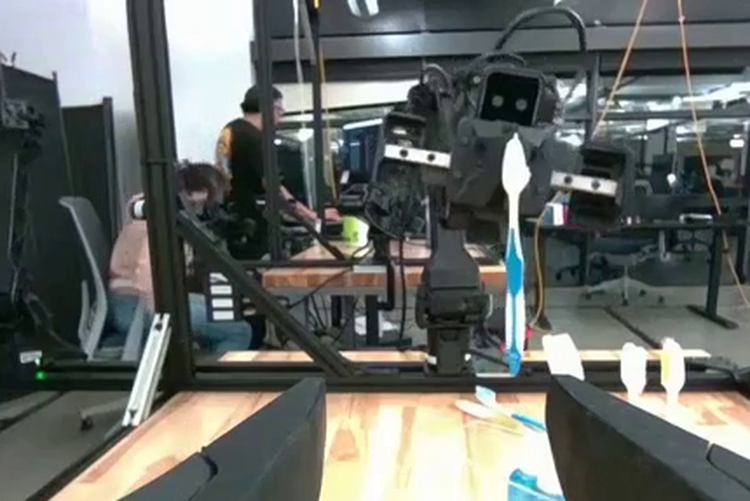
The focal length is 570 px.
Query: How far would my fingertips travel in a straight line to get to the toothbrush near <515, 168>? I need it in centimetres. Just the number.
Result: 25.1
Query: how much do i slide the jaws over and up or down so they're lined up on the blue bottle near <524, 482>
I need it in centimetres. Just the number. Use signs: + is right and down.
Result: [7.7, 18.8]
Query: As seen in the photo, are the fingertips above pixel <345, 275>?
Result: no
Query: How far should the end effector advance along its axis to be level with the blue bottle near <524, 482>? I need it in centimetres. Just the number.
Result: 22.4
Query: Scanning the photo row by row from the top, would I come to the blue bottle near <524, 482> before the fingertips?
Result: no
